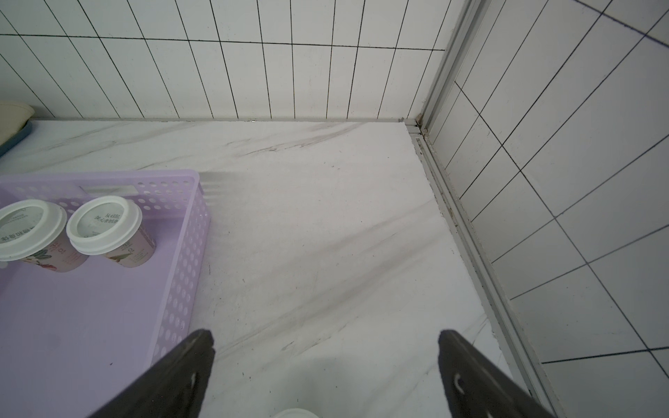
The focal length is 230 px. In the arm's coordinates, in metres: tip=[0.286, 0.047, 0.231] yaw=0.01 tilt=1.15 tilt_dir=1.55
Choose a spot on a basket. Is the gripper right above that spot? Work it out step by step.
Basket: at (91, 323)
Spot straight below the gripper: (313, 387)
Error right in the image ≈ -0.270 m
Error up in the image ≈ 0.055 m
Image right, in the arm's axes = (cos(yaw), sin(yaw)) = (cos(0.01), sin(0.01)) = (1.000, 0.010)
Image up, in the arm's axes = (-sin(yaw), cos(yaw)) = (-0.010, 1.000)
Move = error right · image right + error up · image up = -0.270 · (1.000, 0.010) + 0.055 · (-0.010, 1.000) = (-0.271, 0.052) m
Goal = tip + move = (0.286, 0.047) + (-0.271, 0.052) = (0.015, 0.099) m
Distance to move = √((-0.271)² + 0.052²) = 0.276 m
Lined up (within 0.02 m)? 0.276 ≥ 0.02, so no
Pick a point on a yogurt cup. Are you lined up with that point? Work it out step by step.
Yogurt cup: at (105, 230)
Spot straight below the gripper: (313, 387)
Error right in the image ≈ -0.258 m
Error up in the image ≈ 0.136 m
Image right, in the arm's axes = (cos(yaw), sin(yaw)) = (cos(0.01), sin(0.01)) = (1.000, 0.010)
Image up, in the arm's axes = (-sin(yaw), cos(yaw)) = (-0.010, 1.000)
Move = error right · image right + error up · image up = -0.258 · (1.000, 0.010) + 0.136 · (-0.010, 1.000) = (-0.259, 0.133) m
Goal = tip + move = (0.286, 0.047) + (-0.259, 0.133) = (0.027, 0.180) m
Distance to move = √((-0.259)² + 0.133²) = 0.291 m
Lined up (within 0.02 m)? 0.291 ≥ 0.02, so no
